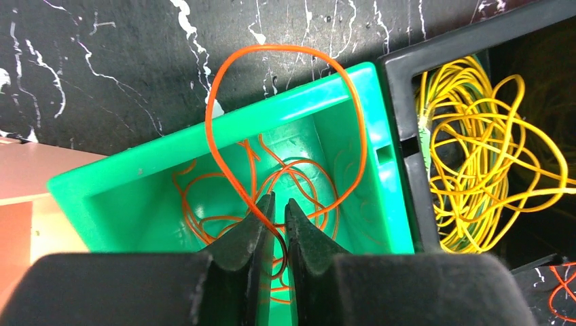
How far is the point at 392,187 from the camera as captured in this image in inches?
4.63

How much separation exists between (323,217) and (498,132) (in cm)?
12.6

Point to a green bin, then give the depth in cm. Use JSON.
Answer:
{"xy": [204, 149], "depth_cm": 10.1}

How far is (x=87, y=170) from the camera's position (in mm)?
97

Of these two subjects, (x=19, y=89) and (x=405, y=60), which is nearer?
(x=405, y=60)

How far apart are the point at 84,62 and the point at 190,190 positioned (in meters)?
0.091

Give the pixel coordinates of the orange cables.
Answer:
(209, 129)

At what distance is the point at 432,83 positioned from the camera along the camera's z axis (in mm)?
153

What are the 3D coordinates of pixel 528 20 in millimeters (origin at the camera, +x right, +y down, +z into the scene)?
(89, -53, 105)

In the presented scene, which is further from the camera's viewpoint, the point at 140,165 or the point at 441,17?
the point at 441,17

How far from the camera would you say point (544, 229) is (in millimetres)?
195

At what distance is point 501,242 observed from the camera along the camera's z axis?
0.208 metres

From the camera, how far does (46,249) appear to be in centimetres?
18.1

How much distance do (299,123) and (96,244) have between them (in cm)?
12.1

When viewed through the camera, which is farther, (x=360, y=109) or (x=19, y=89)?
(x=19, y=89)

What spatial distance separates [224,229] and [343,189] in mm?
81

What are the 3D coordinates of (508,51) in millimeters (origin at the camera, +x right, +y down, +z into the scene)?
(134, -68, 172)

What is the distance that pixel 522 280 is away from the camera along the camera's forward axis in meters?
0.254

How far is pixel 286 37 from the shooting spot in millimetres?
169
